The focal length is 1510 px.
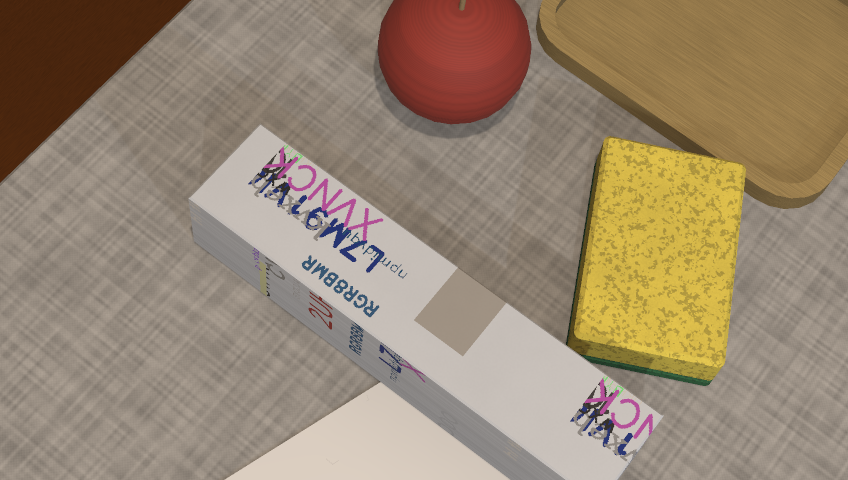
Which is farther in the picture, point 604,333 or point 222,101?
point 222,101

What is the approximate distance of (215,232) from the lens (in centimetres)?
62.8

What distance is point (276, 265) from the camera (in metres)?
0.610

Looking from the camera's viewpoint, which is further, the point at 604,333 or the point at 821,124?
the point at 821,124

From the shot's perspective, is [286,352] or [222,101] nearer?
[286,352]

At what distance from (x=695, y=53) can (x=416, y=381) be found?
0.225 metres

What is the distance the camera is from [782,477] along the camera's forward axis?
2.077 ft

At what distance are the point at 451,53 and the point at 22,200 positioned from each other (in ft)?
0.648

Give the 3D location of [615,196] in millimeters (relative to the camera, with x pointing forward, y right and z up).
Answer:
(654, 83, 19)

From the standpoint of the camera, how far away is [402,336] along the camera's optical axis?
59.9 centimetres

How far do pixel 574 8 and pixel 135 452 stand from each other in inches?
11.53

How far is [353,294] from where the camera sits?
1.983ft

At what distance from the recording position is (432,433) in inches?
24.72

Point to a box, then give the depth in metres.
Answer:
(415, 318), 0.602 metres

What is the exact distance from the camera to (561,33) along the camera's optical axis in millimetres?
705

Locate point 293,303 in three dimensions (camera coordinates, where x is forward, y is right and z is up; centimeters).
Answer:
(63.2, -5.4, -2.7)

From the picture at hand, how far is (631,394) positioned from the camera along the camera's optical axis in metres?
0.596

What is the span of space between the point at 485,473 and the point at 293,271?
0.115 m
